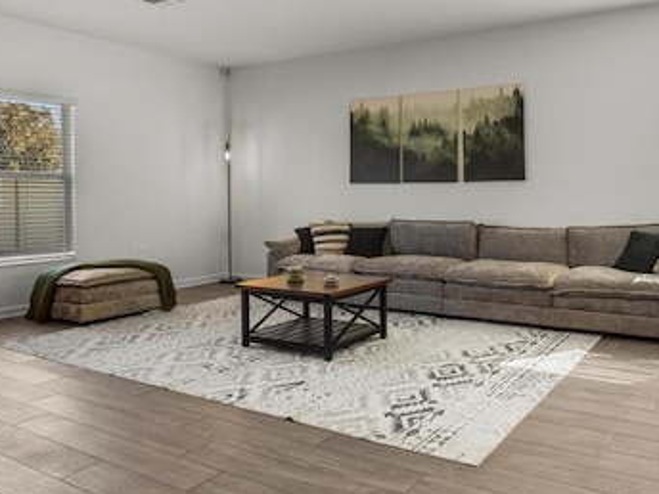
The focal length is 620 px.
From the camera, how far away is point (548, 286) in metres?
5.12

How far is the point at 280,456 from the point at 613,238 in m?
4.03

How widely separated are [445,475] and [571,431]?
810mm

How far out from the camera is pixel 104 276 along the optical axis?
18.8 feet

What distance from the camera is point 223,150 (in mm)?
8377

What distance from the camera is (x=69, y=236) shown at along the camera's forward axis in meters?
6.67

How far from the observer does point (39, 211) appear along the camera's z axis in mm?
6379

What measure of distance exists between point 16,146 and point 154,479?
4.68 m

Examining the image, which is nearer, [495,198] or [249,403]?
[249,403]

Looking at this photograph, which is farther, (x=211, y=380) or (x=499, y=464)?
(x=211, y=380)

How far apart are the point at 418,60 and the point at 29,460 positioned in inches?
216

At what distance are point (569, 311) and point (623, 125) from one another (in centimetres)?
192

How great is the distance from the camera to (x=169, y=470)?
8.77 ft

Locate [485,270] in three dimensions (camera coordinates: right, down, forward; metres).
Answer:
(1.40, 0.20, 5.47)

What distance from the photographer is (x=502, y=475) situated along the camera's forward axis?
254 centimetres

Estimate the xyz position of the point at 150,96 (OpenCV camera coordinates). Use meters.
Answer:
(-2.12, -1.80, 7.30)

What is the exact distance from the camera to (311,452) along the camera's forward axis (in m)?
2.82

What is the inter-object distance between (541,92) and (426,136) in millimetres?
1318

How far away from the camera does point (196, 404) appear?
348cm

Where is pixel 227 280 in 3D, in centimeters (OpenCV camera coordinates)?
(-134, 42, 825)

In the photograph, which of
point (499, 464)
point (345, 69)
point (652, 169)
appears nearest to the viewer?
point (499, 464)

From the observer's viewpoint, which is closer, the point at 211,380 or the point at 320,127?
the point at 211,380

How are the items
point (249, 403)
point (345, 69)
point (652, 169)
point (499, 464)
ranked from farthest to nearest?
point (345, 69) > point (652, 169) > point (249, 403) > point (499, 464)
